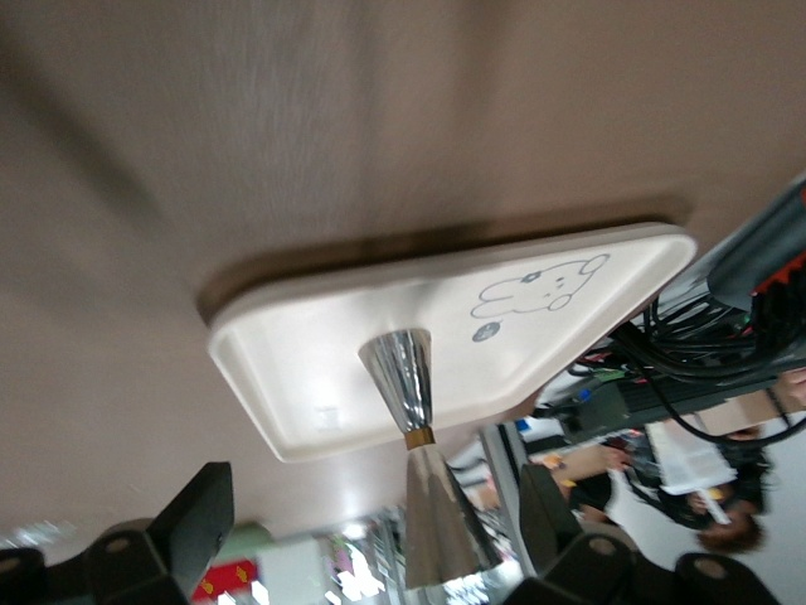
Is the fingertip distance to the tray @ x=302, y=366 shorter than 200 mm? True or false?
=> true
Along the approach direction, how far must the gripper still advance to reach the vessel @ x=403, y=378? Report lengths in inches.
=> 3.2 in
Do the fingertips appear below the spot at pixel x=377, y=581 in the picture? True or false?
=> false
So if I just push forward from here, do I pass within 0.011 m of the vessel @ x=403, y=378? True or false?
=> false
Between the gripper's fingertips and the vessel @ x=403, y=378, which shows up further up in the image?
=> the vessel @ x=403, y=378
